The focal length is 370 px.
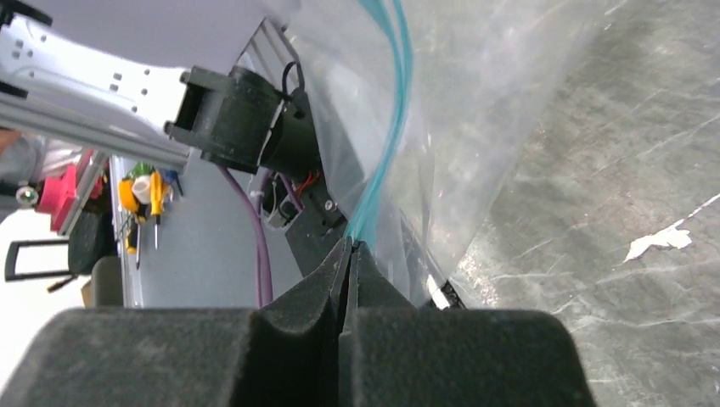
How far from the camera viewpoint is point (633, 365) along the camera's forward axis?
0.206m

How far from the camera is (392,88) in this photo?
375 millimetres

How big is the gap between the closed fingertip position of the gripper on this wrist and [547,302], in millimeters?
162

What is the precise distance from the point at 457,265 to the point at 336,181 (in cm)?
15.9

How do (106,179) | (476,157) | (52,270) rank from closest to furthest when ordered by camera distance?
(476,157), (106,179), (52,270)

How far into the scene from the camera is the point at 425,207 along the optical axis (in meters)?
0.317

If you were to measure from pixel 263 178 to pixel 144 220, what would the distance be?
390 mm

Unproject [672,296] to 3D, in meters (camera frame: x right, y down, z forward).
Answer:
(0.169, 0.052, 0.202)

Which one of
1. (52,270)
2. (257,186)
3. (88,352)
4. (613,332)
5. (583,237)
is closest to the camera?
(88,352)

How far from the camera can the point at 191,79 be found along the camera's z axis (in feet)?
1.016

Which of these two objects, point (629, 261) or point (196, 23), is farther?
point (196, 23)

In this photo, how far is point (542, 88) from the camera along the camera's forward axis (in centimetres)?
27.5

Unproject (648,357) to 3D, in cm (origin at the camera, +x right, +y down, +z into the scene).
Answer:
(15.7, 8.7, 20.3)

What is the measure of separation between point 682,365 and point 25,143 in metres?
1.480

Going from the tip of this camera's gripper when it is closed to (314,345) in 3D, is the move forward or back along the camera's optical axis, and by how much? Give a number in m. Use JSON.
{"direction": "back", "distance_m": 0.103}

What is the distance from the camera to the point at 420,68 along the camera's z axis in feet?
1.170

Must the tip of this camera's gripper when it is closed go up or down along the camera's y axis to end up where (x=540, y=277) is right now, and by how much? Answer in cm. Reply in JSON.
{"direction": "down", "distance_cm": 3.3}

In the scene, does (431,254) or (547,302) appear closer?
(547,302)

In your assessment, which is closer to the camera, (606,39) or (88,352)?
(88,352)

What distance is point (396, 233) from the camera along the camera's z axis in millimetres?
326

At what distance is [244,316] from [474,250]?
26.7 centimetres

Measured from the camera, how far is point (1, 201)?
105.2cm

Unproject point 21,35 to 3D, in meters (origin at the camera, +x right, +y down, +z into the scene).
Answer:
(-0.308, -0.149, 0.327)

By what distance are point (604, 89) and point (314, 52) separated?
1.144 ft

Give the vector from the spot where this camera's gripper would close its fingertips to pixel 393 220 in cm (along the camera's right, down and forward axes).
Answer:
(3.0, -0.2, 18.2)

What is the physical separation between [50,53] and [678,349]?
1.685 ft

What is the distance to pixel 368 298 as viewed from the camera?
87 millimetres
